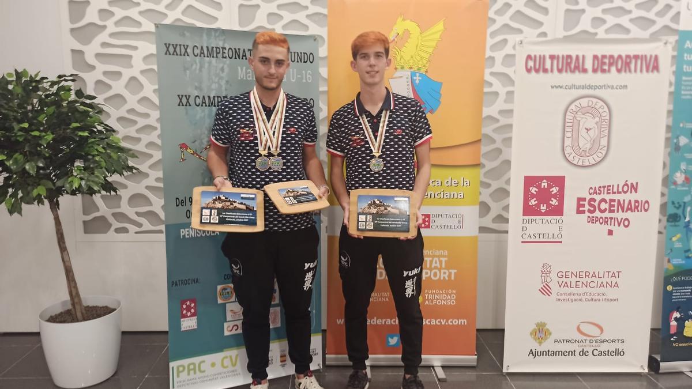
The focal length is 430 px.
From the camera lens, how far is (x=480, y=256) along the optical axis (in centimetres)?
318

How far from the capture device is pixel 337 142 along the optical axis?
224 cm

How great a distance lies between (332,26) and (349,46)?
15 centimetres

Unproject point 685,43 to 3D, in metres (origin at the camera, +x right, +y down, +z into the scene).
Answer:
(1.91, -0.85, 2.39)

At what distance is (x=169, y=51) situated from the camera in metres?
2.18

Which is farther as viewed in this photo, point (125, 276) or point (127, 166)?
point (125, 276)

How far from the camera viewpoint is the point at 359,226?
2027 mm

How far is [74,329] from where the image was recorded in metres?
2.37

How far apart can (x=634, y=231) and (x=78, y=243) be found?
3.65 meters

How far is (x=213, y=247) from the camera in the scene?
241 cm

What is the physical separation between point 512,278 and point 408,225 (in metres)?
0.94

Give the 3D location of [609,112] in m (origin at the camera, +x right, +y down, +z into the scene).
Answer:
(1.49, -0.46, 2.41)

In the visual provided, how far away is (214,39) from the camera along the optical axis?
224 centimetres

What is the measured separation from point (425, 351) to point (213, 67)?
2120 mm

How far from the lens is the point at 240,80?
2.32 m

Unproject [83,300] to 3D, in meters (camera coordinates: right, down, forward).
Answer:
(-1.66, 0.67, 2.68)

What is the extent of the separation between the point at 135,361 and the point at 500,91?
3.10 meters

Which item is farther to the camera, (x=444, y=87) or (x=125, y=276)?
(x=125, y=276)

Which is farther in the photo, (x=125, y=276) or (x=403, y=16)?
(x=125, y=276)

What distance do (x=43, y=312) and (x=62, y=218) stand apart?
77 cm

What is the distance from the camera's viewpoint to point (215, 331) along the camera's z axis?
245 cm
